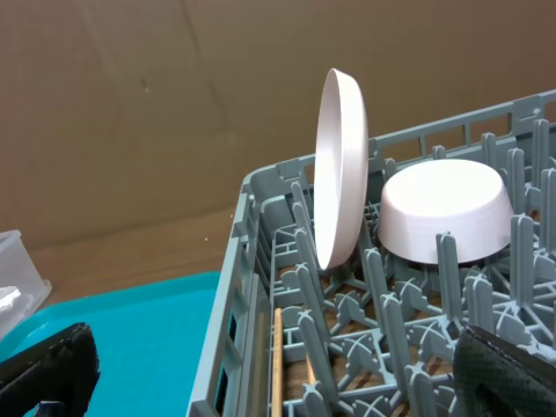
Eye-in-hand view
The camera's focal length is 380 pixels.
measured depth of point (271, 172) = 46 cm.
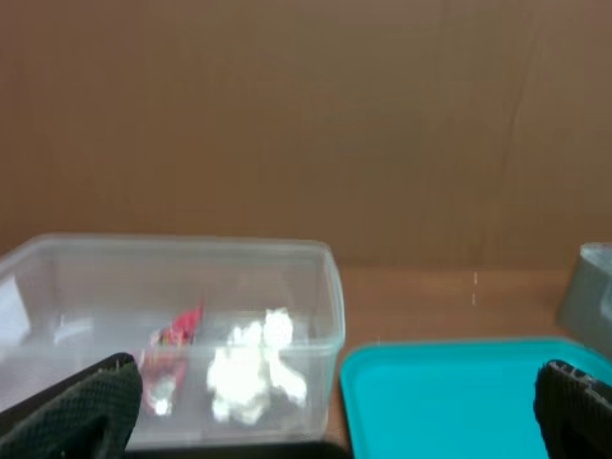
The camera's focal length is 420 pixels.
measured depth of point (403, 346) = 44 cm.
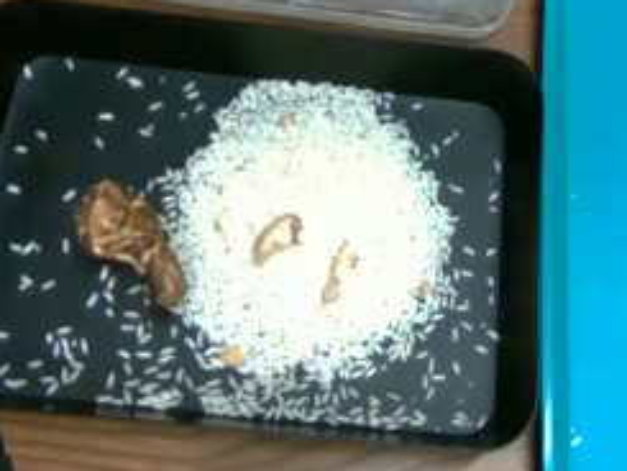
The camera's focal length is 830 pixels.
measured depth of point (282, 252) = 40 cm.
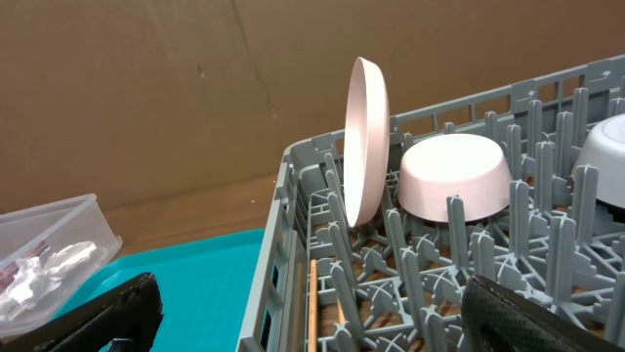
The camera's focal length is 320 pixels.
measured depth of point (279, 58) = 56 cm.
